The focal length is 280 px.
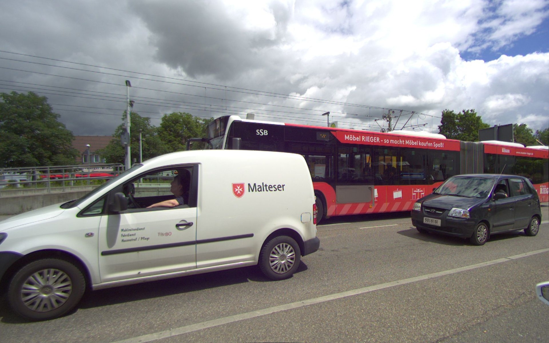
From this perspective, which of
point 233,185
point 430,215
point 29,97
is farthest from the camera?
point 29,97

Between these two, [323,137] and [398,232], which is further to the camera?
[323,137]

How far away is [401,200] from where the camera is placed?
971cm

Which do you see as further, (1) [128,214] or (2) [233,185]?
(2) [233,185]

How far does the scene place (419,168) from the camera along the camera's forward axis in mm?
11014

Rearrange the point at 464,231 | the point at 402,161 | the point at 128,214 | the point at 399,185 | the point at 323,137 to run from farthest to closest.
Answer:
1. the point at 402,161
2. the point at 399,185
3. the point at 323,137
4. the point at 464,231
5. the point at 128,214

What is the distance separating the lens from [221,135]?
22.5 ft

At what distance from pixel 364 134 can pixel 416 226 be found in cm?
315

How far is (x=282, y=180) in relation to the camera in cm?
409

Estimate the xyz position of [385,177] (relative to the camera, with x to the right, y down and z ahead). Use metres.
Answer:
(4.66, 0.18, 12.10)

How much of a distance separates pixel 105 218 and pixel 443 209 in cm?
655

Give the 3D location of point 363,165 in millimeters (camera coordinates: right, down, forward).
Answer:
(3443, -288, 11150)

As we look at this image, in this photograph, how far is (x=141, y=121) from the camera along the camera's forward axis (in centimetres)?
2953

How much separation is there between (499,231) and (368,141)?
4.04 metres

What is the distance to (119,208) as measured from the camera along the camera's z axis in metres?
2.99

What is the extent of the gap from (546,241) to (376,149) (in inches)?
254

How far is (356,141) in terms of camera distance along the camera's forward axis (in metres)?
8.80

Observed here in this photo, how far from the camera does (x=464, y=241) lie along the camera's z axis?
6396mm

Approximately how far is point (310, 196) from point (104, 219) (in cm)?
269

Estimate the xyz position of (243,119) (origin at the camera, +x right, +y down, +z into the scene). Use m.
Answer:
(-0.90, -1.41, 7.65)

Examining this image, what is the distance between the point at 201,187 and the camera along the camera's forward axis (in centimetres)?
355

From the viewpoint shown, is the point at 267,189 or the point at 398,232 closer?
the point at 267,189

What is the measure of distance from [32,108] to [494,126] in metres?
37.8
